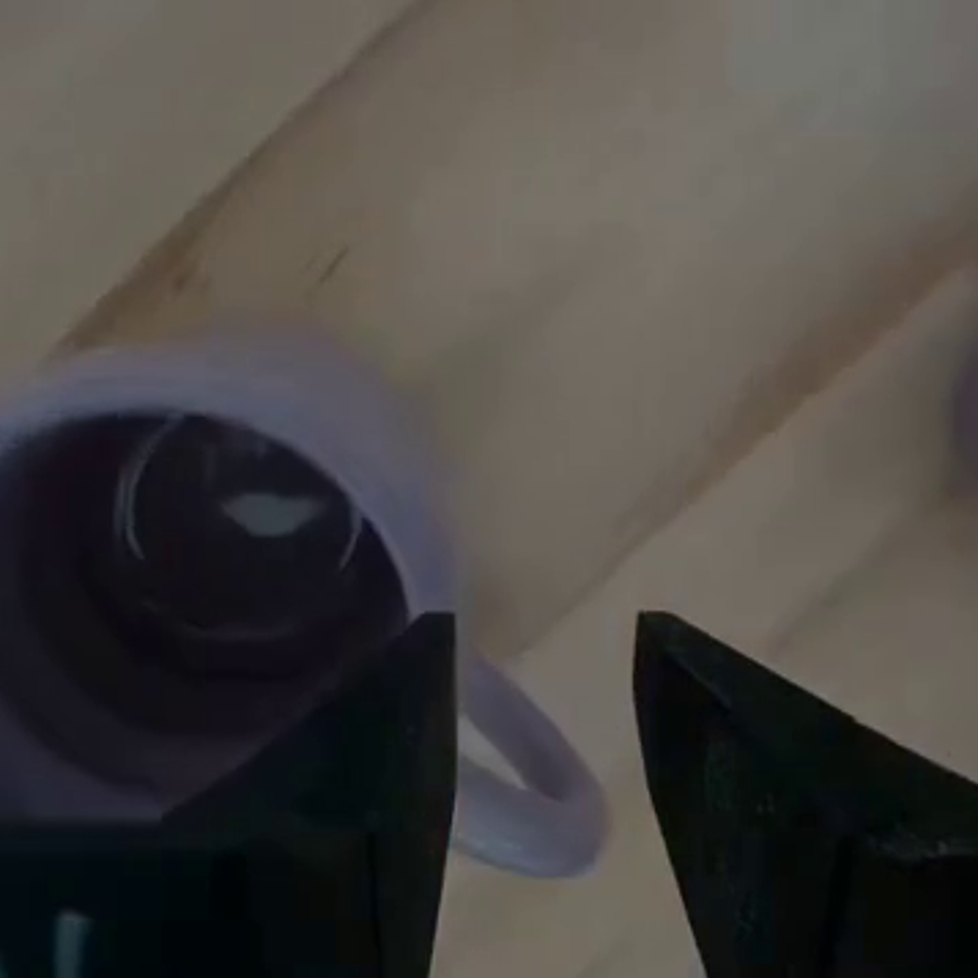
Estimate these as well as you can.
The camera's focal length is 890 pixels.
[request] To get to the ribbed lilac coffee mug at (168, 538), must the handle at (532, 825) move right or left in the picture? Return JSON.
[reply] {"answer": "left"}
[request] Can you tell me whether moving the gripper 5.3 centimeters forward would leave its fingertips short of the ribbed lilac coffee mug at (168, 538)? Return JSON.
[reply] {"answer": true}
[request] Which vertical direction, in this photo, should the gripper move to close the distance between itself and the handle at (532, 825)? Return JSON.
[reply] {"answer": "down"}
